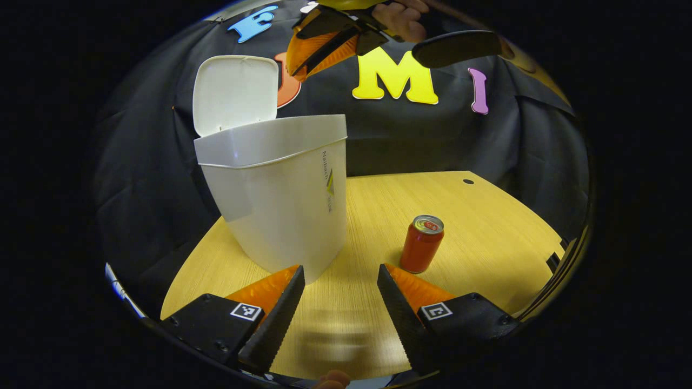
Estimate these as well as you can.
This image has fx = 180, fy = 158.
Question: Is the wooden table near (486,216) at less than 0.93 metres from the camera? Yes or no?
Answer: Yes

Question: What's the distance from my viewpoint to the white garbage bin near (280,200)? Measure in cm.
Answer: 16.7 centimetres.

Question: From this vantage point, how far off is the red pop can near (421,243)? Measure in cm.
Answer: The depth is 23.2 centimetres.

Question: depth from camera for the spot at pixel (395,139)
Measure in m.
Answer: Maybe 0.576 metres.

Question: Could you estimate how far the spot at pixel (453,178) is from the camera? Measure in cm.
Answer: Maybe 64.9 centimetres.

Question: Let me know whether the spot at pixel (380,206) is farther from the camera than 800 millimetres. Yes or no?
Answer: No

